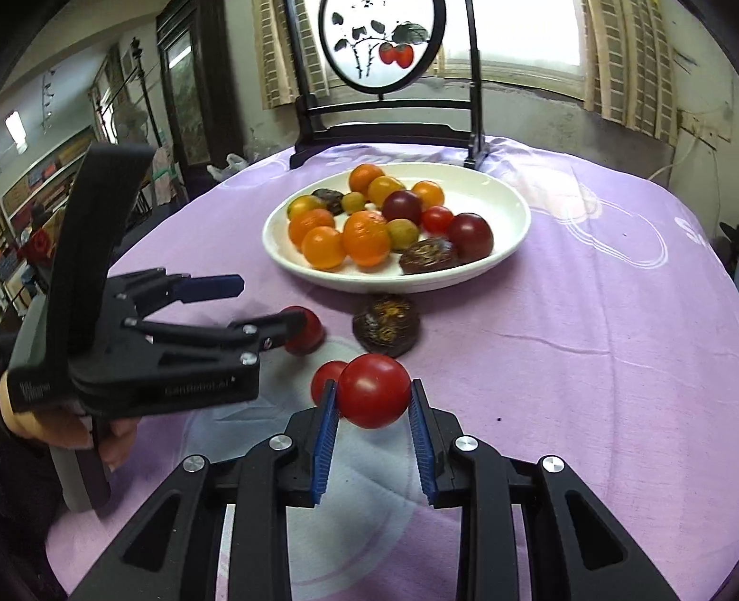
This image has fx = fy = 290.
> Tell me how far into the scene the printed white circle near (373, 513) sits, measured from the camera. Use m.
The camera is 0.114m from the printed white circle near (373, 513).
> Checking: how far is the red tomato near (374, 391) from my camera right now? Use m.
Depth: 0.103m.
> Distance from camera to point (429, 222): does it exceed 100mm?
yes
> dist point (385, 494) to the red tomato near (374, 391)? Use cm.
Straight line: 6.5cm.
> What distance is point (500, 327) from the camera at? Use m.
Its depth is about 0.186m.
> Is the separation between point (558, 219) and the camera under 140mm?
no
